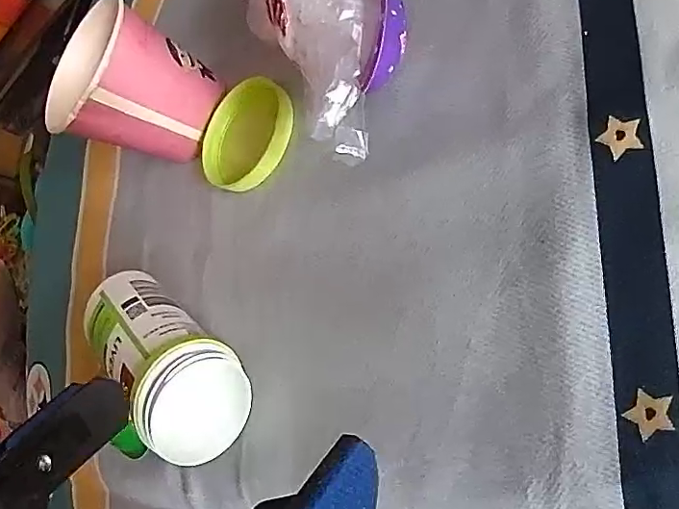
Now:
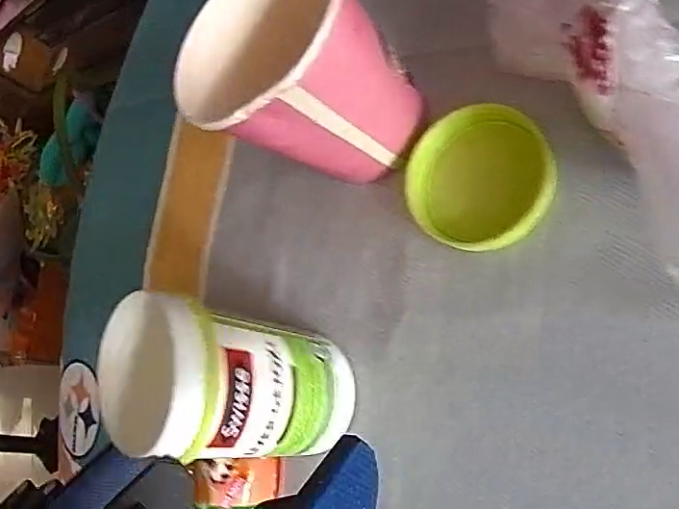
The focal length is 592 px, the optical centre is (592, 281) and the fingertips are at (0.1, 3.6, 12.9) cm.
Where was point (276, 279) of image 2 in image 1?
[143, 253]
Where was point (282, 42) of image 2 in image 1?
[95, 62]
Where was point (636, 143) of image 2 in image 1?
[308, 64]
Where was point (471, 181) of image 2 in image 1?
[247, 138]
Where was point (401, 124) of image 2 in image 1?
[203, 108]
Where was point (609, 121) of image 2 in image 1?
[293, 54]
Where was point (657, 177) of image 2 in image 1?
[318, 84]
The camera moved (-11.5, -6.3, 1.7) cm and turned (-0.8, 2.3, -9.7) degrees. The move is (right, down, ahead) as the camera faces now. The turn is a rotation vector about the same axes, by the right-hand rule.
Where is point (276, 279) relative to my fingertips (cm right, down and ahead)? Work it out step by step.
Same point in image 1: (143, 253)
Lens distortion: too large to triangulate
Estimated depth ≈ 23.1 cm
Right of the camera ≈ -13.7 cm
Down from the camera ≈ -0.1 cm
Offset = (right, down, depth) − fingertips = (-13.7, -0.1, 23.1) − (0.1, 3.6, 12.9) = (-13.8, -3.7, 10.2) cm
Between the fingers? no
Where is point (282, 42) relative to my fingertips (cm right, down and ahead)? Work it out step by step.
Same point in image 1: (95, 62)
Lens distortion: too large to triangulate
Estimated depth ≈ 19.0 cm
Right of the camera ≈ -11.8 cm
Down from the camera ≈ -9.1 cm
Offset = (right, down, depth) − fingertips = (-11.8, -9.1, 19.0) − (0.1, 3.6, 12.9) = (-11.9, -12.7, 6.1) cm
Between the fingers? no
